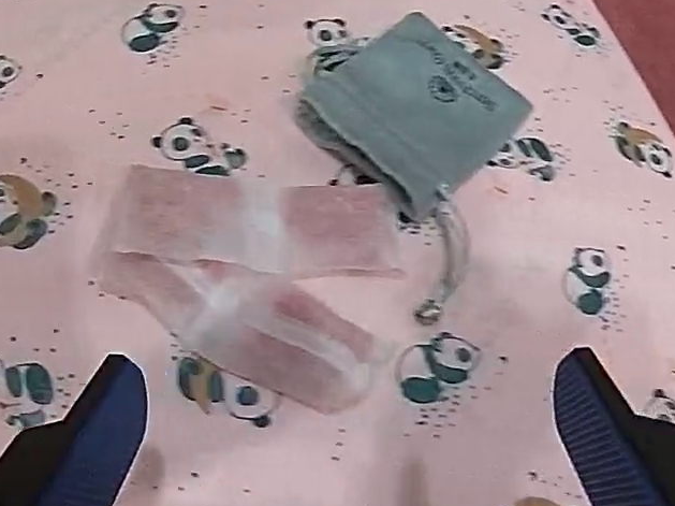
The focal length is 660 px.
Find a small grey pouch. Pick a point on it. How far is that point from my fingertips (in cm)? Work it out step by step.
Where the fingertips would meet: at (351, 358), depth ≈ 13.1 cm
Small grey pouch: at (405, 109), depth ≈ 28.0 cm
Ahead = object depth - fingertip depth = 28.0 - 13.1 = 14.9 cm
Right of the fingertips ≈ 2.3 cm
Down from the fingertips ≈ -6.7 cm
Total distance = sqrt(ahead^2 + right^2 + down^2) = sqrt(14.9^2 + 2.3^2 + (-6.7)^2) = 16.5 cm
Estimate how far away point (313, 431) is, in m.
0.199
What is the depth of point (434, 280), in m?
0.240
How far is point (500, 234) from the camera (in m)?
0.260
